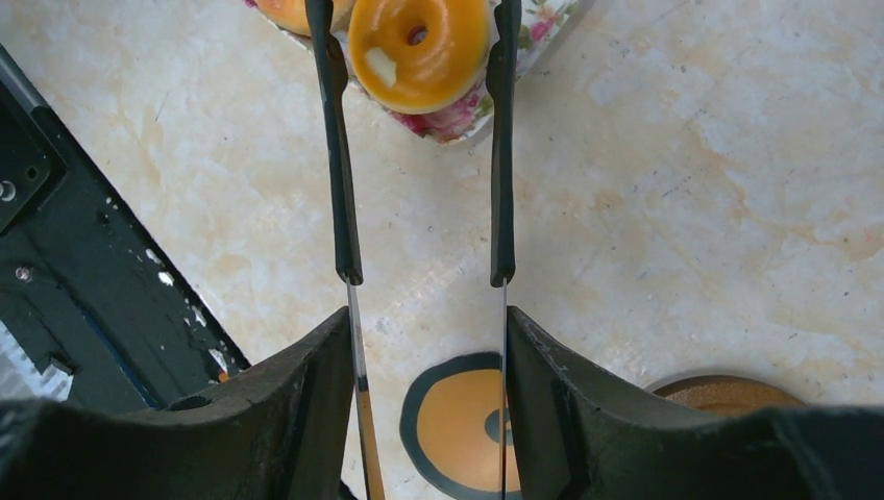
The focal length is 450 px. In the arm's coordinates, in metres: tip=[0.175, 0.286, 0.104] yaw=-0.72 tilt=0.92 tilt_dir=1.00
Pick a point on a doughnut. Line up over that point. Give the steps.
Doughnut: at (418, 39)
Spot straight below the gripper: (466, 297)
Offset right in the image ≈ -0.019 m
Offset up in the image ≈ 0.125 m
Image right, in the arm's axes = (cos(yaw), sin(yaw)) = (cos(-0.72), sin(-0.72)) = (0.752, -0.659)
Image up, in the arm's axes = (-sin(yaw), cos(yaw)) = (0.659, 0.752)
Move = offset right · image right + offset up · image up = -0.019 · (0.752, -0.659) + 0.125 · (0.659, 0.752) = (0.068, 0.107) m
New position = tip + move = (0.175, 0.286) + (0.068, 0.107) = (0.243, 0.393) m
Length of the move = √(0.068² + 0.107²) = 0.127 m
Lined up to begin with (within 0.02 m)? 0.127 ≥ 0.02, so no
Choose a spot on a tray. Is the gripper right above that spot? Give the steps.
Tray: at (449, 125)
Spot straight below the gripper: (466, 297)
Offset right in the image ≈ -0.008 m
Offset up in the image ≈ 0.090 m
Image right, in the arm's axes = (cos(yaw), sin(yaw)) = (cos(-0.72), sin(-0.72)) = (0.752, -0.659)
Image up, in the arm's axes = (-sin(yaw), cos(yaw)) = (0.659, 0.752)
Move = offset right · image right + offset up · image up = -0.008 · (0.752, -0.659) + 0.090 · (0.659, 0.752) = (0.053, 0.073) m
New position = tip + move = (0.175, 0.286) + (0.053, 0.073) = (0.228, 0.359) m
Length of the move = √(0.053² + 0.073²) = 0.090 m
Lined up (within 0.02 m)? 0.090 ≥ 0.02, so no
